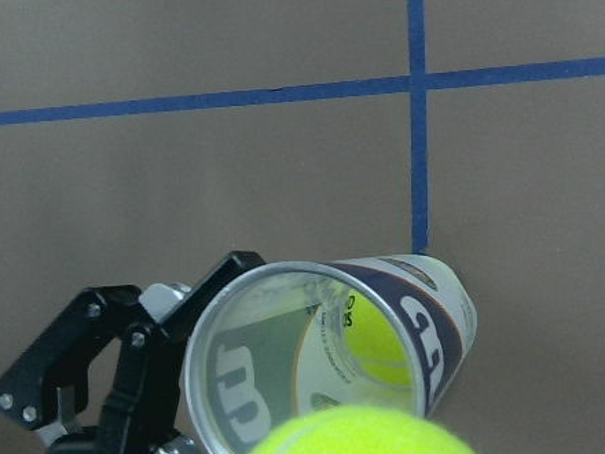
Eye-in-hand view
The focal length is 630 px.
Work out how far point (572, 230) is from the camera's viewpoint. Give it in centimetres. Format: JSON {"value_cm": 36.3}
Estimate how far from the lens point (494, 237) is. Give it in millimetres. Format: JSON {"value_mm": 377}
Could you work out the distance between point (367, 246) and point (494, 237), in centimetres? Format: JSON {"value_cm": 7.7}
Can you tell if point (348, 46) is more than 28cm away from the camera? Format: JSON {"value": true}
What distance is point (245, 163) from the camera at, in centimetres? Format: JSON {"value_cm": 43.1}
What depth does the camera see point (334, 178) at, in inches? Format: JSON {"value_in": 16.1}
